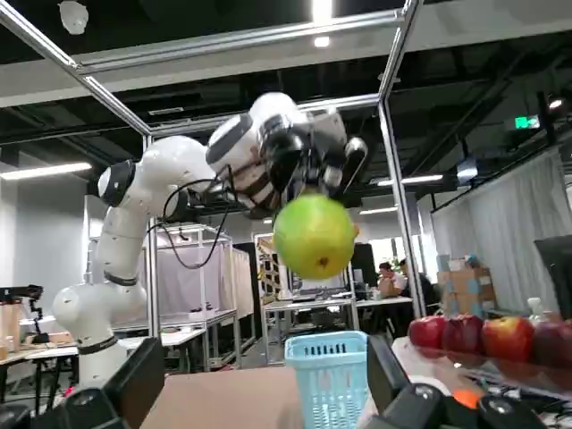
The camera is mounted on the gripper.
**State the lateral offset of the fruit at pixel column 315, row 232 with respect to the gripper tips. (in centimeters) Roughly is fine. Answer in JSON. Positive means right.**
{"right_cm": 3}

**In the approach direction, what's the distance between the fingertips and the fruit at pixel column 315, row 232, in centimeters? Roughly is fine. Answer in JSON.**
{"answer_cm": 17}

